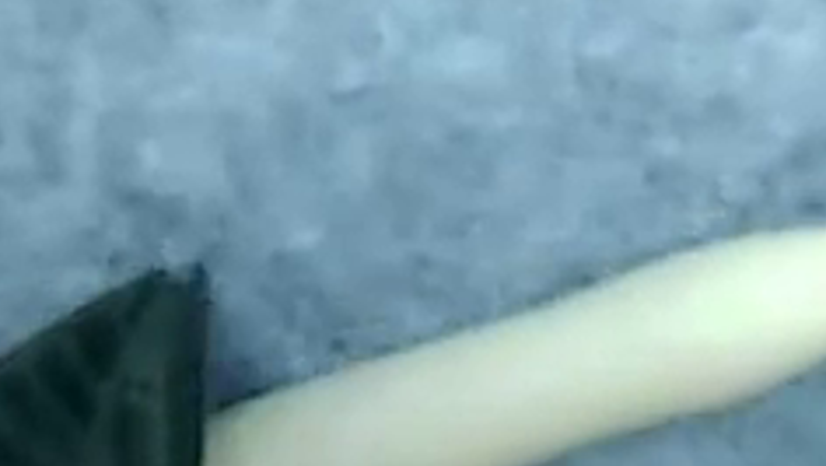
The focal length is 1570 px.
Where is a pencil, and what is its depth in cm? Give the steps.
Location: (547, 380)
Edge pixels: (507, 317), (554, 457)
Apparent size = √((554 − 507)² + (457 − 317)²) = 148 px
Physical size ≈ 1.0 cm
Distance from the camera = focal length × physical size / apparent size = 1570 × 1.0 / 148 = 10.6 cm
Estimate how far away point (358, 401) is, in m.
0.114
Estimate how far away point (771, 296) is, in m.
0.108
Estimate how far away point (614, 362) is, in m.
0.110
